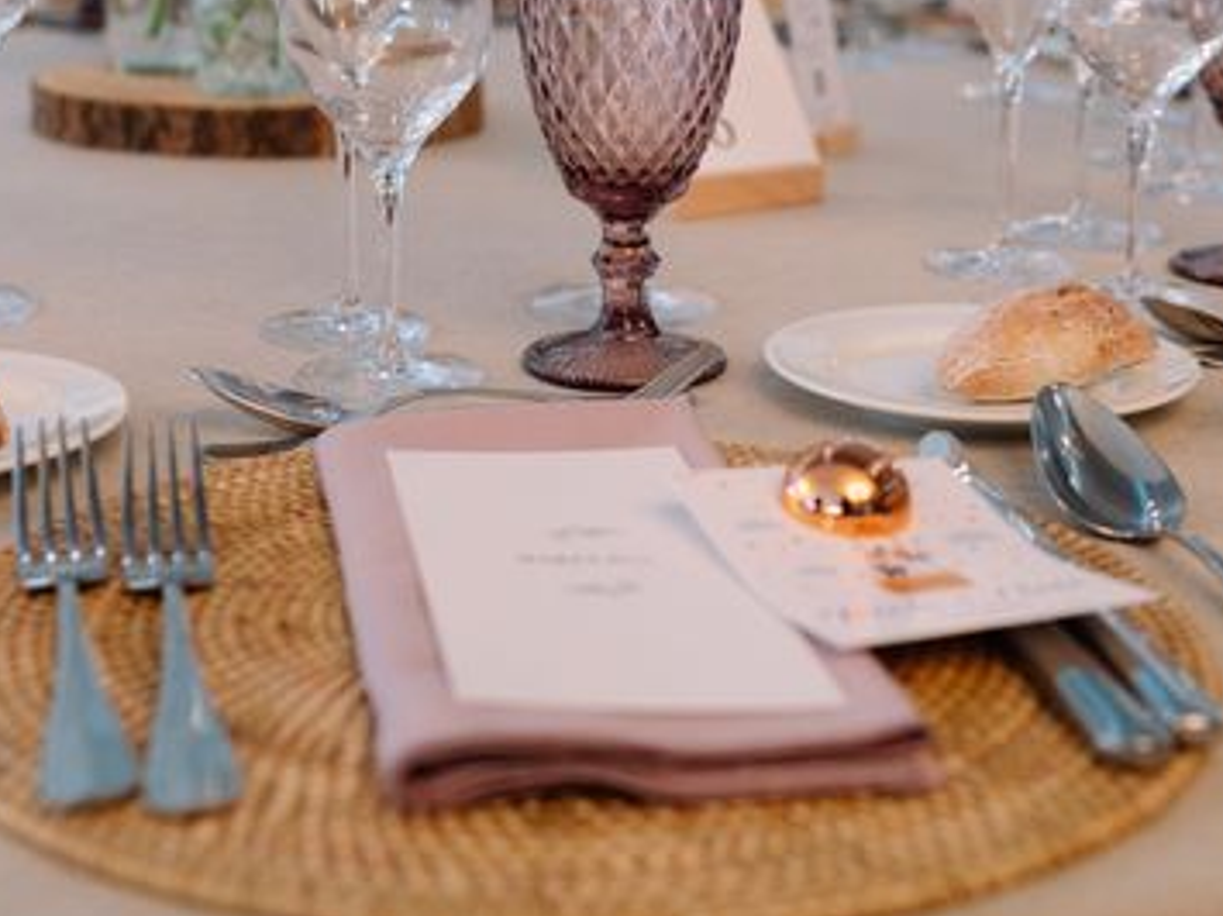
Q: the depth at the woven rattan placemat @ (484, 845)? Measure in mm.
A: 987
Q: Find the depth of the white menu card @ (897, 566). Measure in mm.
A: 1123
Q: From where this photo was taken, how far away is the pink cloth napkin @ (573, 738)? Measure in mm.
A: 1007
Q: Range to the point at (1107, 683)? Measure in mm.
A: 1063
